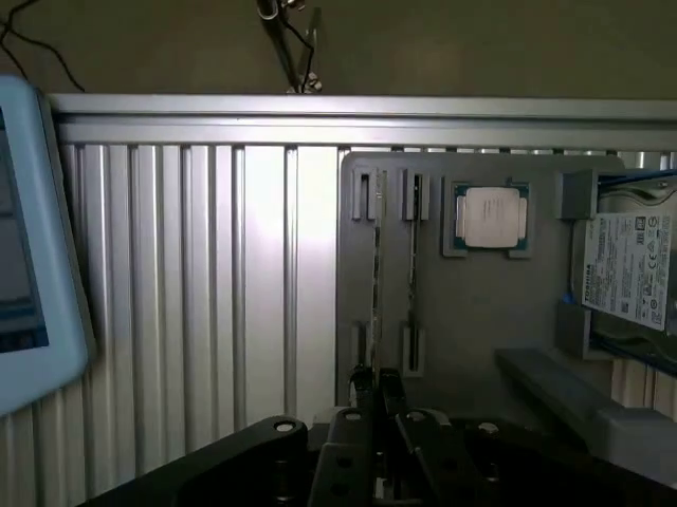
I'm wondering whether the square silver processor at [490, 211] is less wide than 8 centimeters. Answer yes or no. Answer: Yes
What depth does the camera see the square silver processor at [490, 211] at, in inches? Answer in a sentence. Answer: The distance from the camera to the square silver processor at [490, 211] is 11.3 inches.
